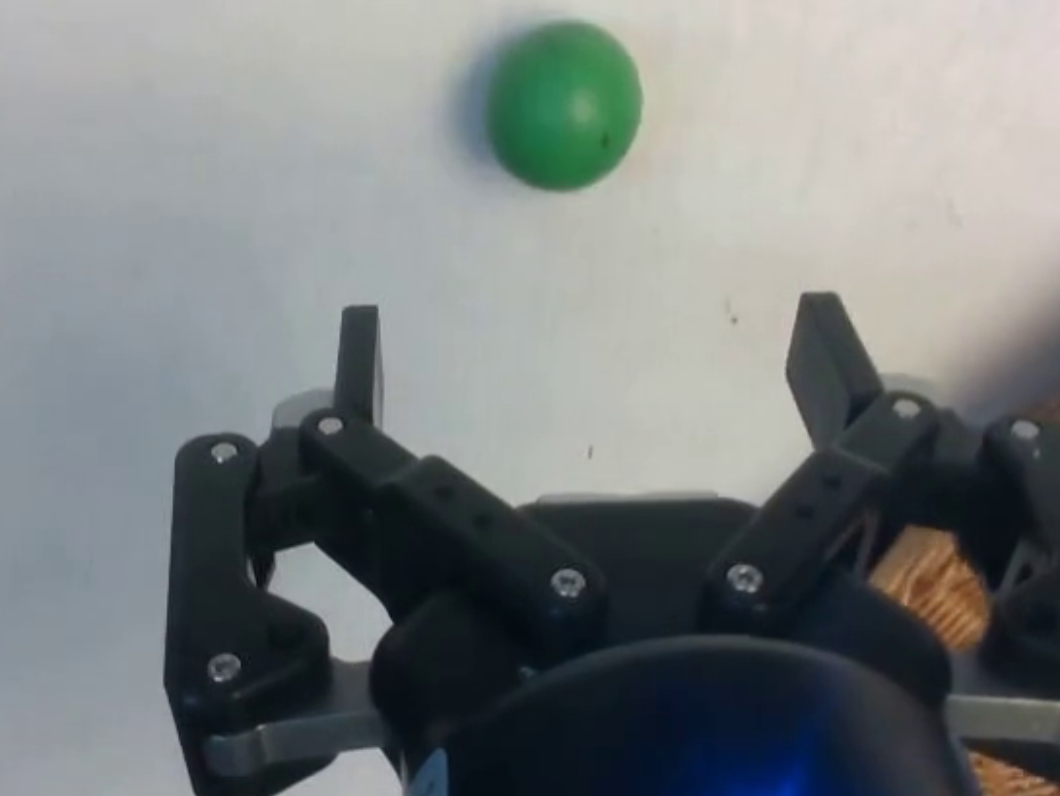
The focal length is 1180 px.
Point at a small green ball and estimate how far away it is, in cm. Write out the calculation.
Location: (562, 103)
Endpoints: (504, 168), (614, 40)
Span in the image = √((614 − 504)² + (168 − 40)²) = 169 px
Physical span ≈ 4.4 cm
Depth = focal length × physical span ÷ span in the image = 1180 × 4.4 ÷ 169 = 30.7 cm
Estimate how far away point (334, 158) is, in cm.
35.9
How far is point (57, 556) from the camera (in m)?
0.441
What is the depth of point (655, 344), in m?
0.398
